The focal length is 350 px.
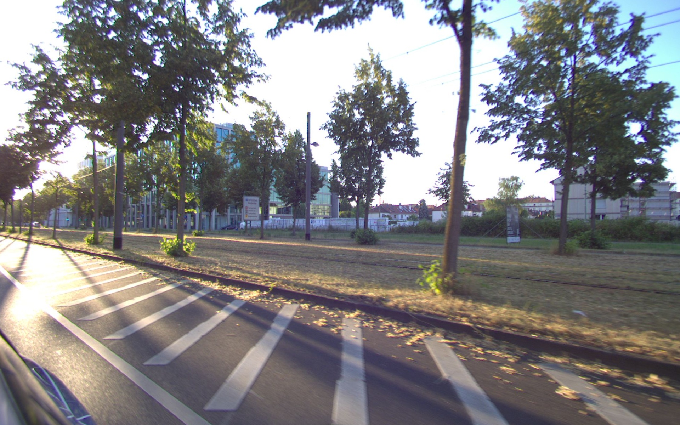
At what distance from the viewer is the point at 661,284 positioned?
23.8ft

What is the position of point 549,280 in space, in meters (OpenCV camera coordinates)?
(4.83, 1.50, 7.93)

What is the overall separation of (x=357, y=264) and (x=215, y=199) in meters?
46.6

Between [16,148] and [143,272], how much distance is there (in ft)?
106

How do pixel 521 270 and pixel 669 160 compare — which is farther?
pixel 669 160

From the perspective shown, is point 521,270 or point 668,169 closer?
point 521,270

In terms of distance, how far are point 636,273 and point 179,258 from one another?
13.5m

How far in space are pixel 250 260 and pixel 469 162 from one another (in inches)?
352

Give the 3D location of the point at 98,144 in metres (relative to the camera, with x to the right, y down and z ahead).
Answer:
(-11.78, -3.23, 17.63)

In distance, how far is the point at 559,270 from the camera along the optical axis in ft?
31.1

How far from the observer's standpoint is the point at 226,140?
1027 inches

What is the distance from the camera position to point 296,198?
140ft

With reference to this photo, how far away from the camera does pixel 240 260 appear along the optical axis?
40.0 ft

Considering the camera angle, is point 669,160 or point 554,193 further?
point 554,193

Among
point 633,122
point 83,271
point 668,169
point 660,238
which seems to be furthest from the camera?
point 660,238

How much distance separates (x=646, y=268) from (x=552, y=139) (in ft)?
22.2

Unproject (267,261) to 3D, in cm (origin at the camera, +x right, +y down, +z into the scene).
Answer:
(-234, 169, 1227)

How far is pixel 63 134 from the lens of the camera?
16409 millimetres

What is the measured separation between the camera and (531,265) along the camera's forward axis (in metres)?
10.5

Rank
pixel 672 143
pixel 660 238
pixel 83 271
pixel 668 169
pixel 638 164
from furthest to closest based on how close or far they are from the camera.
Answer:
pixel 660 238 → pixel 638 164 → pixel 668 169 → pixel 672 143 → pixel 83 271

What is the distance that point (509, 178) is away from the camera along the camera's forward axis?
244 ft

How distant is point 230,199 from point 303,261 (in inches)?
1609

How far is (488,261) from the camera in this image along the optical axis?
11.8 metres
